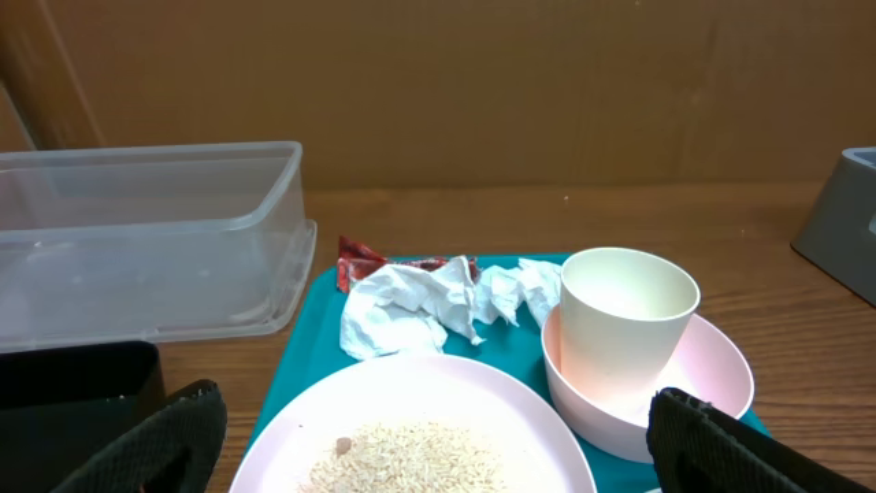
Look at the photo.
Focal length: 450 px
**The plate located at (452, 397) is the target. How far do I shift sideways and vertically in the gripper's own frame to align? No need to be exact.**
1 centimeter to the right / 14 centimeters down

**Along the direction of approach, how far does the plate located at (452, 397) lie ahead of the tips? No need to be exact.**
15 centimeters

